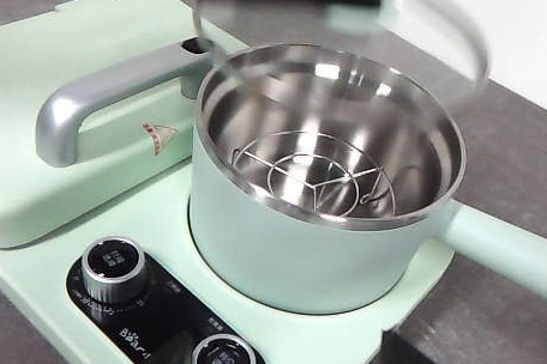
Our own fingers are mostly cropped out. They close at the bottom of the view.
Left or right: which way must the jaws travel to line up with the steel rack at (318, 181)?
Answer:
Right
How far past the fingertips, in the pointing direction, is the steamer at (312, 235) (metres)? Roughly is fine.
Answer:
0.14 metres
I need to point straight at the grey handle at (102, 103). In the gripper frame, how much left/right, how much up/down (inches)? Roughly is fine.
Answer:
4 inches to the left, 1 inch up
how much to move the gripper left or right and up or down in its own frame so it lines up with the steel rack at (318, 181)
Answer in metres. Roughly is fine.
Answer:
0.02 metres to the right, then 0.03 metres down
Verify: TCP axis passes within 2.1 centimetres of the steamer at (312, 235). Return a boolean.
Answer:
False
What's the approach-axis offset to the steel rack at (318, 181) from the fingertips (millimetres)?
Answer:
242 millimetres
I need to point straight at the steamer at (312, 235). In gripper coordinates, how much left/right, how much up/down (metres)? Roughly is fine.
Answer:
0.01 metres to the right, then 0.03 metres down
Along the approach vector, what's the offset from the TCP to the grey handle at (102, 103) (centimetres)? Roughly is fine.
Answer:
21 centimetres
